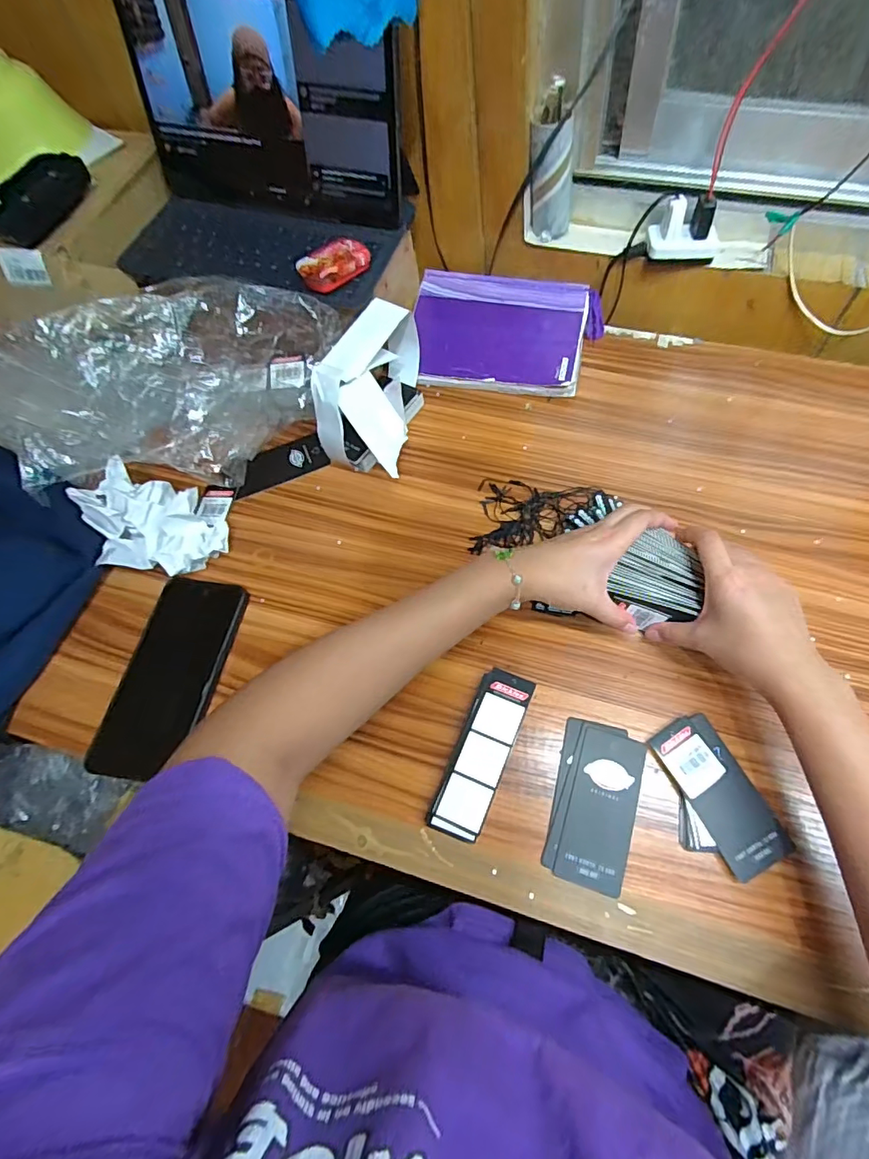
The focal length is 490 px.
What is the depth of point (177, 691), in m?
0.409
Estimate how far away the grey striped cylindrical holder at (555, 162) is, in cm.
50.7
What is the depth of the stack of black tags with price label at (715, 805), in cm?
36.9
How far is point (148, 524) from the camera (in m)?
0.435
